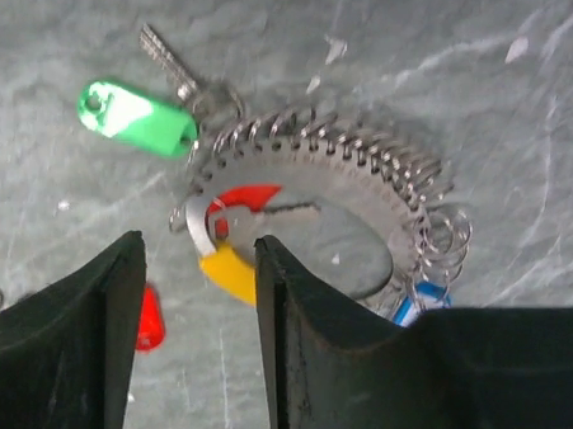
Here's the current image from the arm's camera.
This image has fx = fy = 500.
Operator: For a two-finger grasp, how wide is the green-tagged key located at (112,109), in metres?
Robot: Best guess: 0.021 m.
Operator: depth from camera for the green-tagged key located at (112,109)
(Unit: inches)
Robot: Around 7.7 in.
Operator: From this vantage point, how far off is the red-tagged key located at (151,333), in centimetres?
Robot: Around 26.1 cm.
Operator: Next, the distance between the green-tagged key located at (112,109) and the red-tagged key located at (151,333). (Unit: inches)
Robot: Just about 4.9 in.
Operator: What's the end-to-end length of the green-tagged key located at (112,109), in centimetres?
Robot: It's 4.8 cm long.
